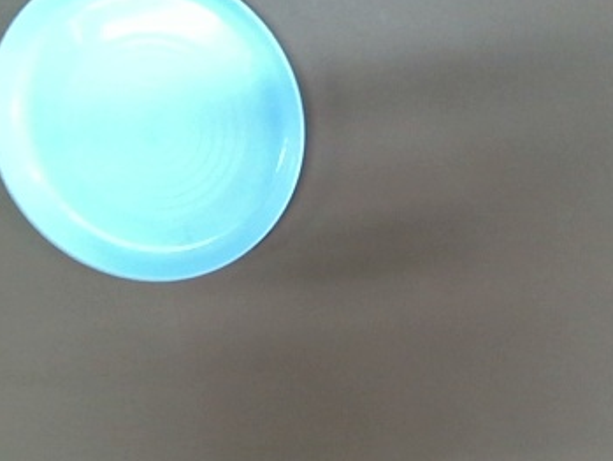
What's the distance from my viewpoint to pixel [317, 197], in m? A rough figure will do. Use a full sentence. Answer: Pixel [317, 197] lies at roughly 0.44 m from the camera.
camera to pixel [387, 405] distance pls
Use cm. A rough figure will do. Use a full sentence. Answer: Pixel [387, 405] appears at a camera distance of 48 cm.
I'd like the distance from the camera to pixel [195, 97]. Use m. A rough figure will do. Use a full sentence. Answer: Pixel [195, 97] sits 0.42 m from the camera.
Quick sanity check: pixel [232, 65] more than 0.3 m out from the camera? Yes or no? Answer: Yes
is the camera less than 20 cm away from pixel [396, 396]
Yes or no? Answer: No
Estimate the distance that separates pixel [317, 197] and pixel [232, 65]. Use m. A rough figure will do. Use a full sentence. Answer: The direct distance between pixel [317, 197] and pixel [232, 65] works out to 0.10 m.
